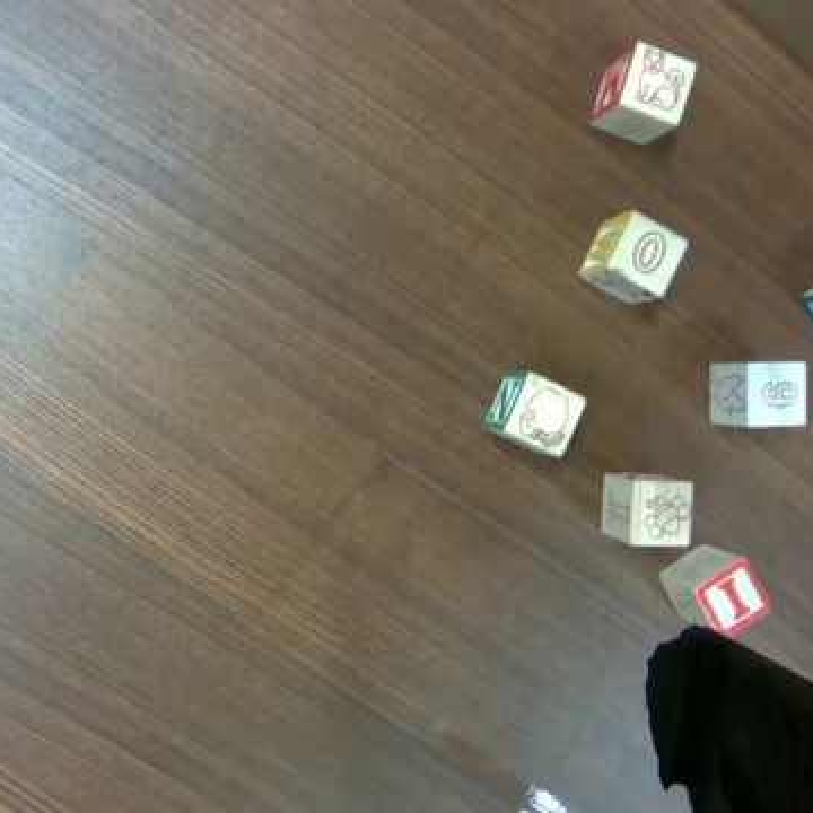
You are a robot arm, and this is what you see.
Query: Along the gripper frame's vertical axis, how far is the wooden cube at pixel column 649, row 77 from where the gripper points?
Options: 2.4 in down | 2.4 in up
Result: 2.4 in up
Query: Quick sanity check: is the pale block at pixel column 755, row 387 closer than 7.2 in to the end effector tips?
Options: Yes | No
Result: No
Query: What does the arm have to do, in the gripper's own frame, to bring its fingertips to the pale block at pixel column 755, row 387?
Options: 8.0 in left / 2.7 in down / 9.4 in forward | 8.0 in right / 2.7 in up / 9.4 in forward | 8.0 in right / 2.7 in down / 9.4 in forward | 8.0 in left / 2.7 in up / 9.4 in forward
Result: 8.0 in right / 2.7 in down / 9.4 in forward
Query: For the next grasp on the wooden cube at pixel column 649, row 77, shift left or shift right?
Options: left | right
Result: right
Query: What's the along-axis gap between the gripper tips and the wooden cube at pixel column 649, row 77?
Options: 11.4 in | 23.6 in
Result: 11.4 in
